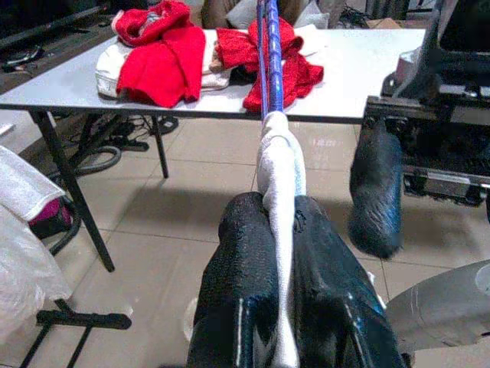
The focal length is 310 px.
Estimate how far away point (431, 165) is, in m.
0.141
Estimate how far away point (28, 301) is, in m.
0.658
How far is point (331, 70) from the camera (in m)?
0.787
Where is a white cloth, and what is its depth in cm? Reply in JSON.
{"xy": [281, 176], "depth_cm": 8.2}
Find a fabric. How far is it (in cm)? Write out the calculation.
Pixel: (162, 70)
Edges: (128, 55), (202, 52)
Apparent span = √((202 - 128)² + (55 - 52)²) = 74 px
Actual span ≈ 16.4 cm
Distance = focal length · actual span / apparent span = 310 · 16.4 / 74 = 68.7 cm
